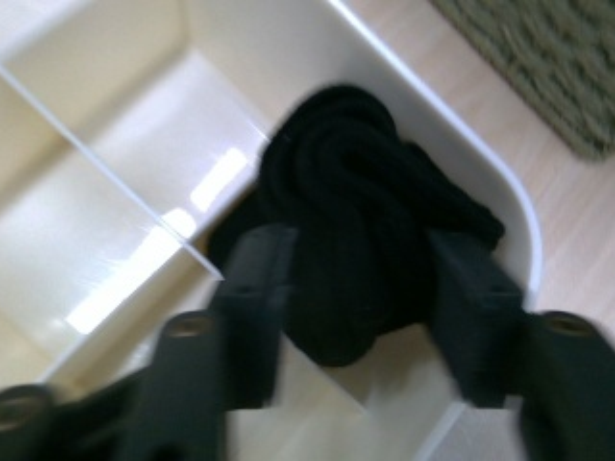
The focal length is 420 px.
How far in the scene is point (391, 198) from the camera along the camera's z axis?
0.300 feet

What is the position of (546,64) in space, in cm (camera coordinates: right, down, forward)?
(9.8, -6.8, 16.7)

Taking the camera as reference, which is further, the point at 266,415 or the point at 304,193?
the point at 266,415

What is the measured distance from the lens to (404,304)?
0.08 meters

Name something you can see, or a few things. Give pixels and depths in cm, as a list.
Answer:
- black rolled sock (360,210): 9.1 cm

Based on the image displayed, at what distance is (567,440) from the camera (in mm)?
52

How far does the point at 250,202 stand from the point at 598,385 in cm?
7.7

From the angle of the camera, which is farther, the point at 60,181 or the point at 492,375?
the point at 60,181

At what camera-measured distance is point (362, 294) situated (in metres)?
0.09

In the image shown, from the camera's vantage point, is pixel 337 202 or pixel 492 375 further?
pixel 337 202

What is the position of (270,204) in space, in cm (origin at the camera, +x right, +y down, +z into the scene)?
(-0.8, -0.6, 8.9)

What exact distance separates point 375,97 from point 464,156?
26 mm

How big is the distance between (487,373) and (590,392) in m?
0.02

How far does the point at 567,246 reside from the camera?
0.601ft

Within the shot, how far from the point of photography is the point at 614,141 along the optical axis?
6.69 inches

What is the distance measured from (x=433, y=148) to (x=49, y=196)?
12.6 centimetres

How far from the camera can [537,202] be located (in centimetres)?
18.3

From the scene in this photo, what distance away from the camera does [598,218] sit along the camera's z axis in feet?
0.62
